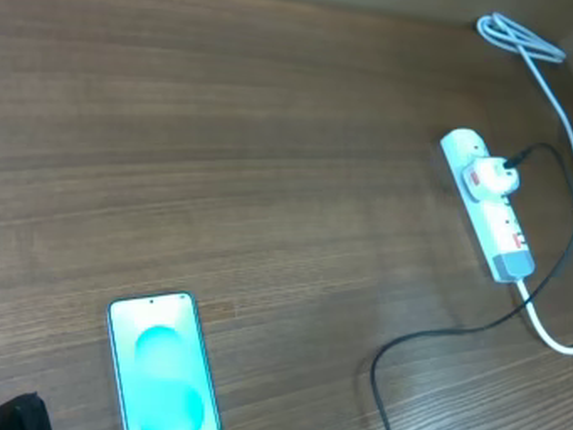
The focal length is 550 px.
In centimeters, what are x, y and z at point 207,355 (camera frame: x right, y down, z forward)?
(-6.5, 11.7, 45.8)

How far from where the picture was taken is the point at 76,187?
47.4 cm

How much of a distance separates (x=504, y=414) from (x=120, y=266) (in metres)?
0.42

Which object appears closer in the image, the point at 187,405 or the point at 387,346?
the point at 187,405

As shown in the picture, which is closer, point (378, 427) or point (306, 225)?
point (378, 427)

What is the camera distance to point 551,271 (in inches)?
27.25

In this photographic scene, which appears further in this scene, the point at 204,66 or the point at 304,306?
the point at 204,66

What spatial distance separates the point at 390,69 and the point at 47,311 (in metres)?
0.52

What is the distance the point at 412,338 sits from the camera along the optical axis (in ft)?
1.82

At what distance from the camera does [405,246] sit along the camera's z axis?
1.979ft

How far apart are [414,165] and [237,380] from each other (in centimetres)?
35.2

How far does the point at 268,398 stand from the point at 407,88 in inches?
17.92

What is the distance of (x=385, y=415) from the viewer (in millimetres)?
502

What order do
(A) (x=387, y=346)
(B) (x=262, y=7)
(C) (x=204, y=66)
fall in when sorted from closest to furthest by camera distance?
1. (A) (x=387, y=346)
2. (C) (x=204, y=66)
3. (B) (x=262, y=7)

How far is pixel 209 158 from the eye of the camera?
54.4 cm

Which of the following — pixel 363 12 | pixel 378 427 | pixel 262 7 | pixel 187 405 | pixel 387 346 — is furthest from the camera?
pixel 363 12

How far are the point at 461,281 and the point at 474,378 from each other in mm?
111

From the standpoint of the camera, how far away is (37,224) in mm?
447

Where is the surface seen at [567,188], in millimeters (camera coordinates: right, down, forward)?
(423, -39, 793)

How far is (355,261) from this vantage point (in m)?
0.56

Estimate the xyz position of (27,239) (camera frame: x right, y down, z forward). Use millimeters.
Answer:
(-202, 19, 439)

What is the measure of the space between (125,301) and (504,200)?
47.0 cm

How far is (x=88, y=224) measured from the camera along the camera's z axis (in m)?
0.46
